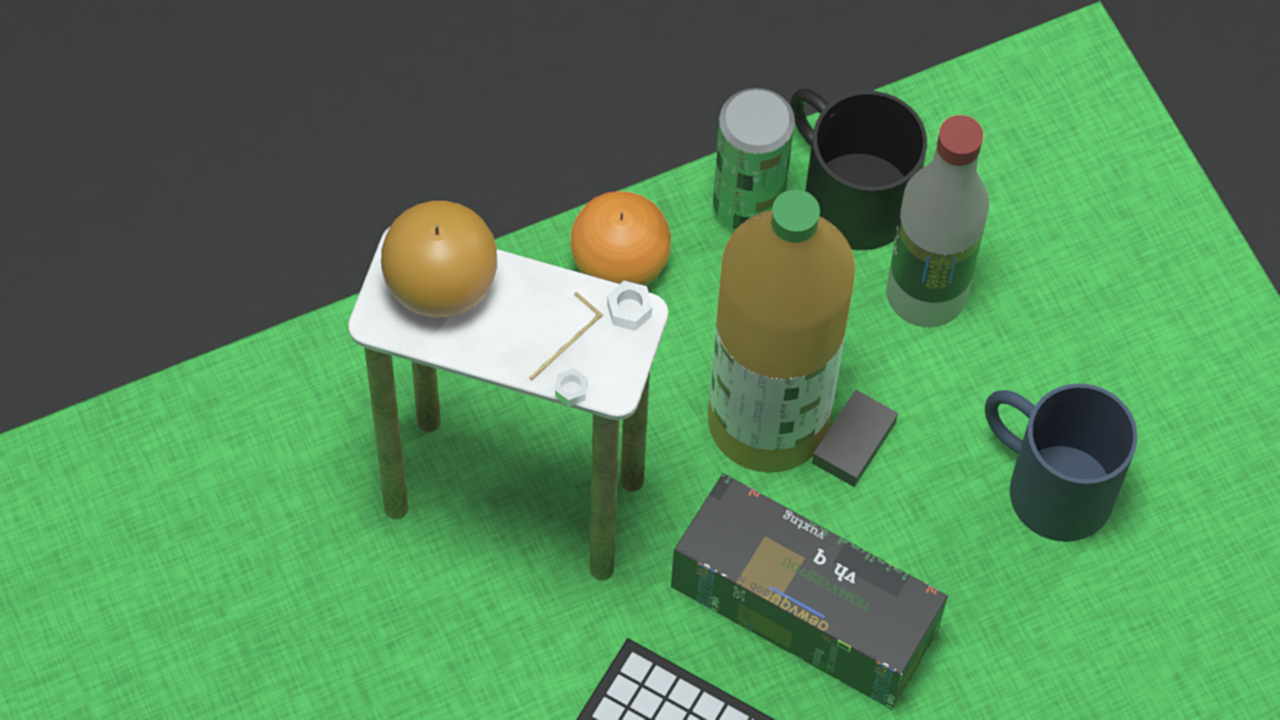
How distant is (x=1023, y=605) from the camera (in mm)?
2296

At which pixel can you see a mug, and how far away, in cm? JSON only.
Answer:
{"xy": [861, 161], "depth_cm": 244.4}

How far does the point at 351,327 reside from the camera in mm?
2067

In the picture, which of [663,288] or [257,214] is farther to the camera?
[257,214]

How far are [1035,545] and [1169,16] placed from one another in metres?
1.058

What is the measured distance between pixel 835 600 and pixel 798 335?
0.199 metres

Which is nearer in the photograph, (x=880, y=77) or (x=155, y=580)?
(x=155, y=580)

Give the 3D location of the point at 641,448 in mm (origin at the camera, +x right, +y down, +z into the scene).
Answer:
(1, 61, 2264)

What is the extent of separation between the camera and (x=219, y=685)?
2257mm

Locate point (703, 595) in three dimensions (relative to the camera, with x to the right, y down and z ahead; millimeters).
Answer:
(44, 164, 2274)

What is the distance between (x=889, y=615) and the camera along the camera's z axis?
7.268ft

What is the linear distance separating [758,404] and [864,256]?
0.223 meters

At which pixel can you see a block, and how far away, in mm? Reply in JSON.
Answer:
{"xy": [855, 438], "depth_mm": 2329}

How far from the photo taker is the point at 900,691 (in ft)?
7.378

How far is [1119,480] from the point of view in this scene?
88.48 inches

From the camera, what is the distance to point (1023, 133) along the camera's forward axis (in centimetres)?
246.2

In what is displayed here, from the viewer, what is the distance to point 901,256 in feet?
7.623

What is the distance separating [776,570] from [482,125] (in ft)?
3.392
